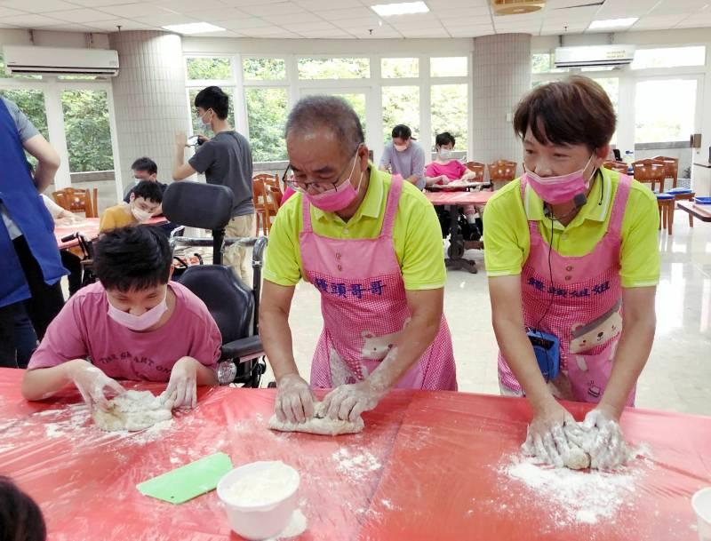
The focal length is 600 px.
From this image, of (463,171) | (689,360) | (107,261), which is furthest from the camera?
(463,171)

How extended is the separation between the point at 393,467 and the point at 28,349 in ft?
5.74

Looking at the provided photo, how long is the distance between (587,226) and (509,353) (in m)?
0.34

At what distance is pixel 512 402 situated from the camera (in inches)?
55.1

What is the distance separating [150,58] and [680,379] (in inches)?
300

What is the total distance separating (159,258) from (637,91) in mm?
10791

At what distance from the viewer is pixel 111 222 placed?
4.08 metres

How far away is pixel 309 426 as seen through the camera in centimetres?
132

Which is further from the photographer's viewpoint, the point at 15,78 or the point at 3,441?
the point at 15,78

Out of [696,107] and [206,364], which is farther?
[696,107]

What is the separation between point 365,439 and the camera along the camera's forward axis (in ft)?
4.21

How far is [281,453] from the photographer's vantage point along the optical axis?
48.8 inches

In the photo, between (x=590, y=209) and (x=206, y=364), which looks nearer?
(x=590, y=209)

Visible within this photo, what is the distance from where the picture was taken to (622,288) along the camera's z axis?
1357mm

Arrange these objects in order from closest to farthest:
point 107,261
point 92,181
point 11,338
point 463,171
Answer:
point 107,261 < point 11,338 < point 463,171 < point 92,181

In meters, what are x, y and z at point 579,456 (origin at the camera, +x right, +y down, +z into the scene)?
(0.42, 0.35, 1.12)

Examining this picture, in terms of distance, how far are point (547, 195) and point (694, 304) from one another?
393 cm

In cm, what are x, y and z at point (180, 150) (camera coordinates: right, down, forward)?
(-141, -97, 482)

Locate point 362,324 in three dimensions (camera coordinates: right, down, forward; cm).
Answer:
(2, 15, 163)

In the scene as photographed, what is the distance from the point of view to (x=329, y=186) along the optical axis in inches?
55.1

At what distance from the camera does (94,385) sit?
4.84 ft

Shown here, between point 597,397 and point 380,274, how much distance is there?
0.67 metres

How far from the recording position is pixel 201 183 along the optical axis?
7.84ft
